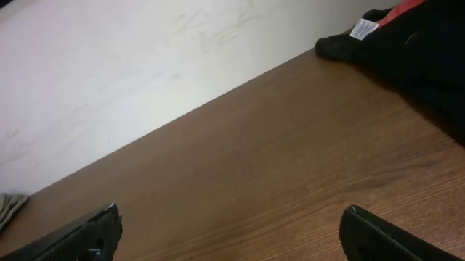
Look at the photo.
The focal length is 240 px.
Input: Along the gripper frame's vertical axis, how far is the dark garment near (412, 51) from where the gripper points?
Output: Up 3.7 centimetres.
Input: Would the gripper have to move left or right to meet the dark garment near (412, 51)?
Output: Right.
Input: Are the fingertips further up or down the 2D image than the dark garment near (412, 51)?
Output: Down.
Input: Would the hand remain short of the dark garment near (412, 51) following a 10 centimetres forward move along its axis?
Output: Yes.
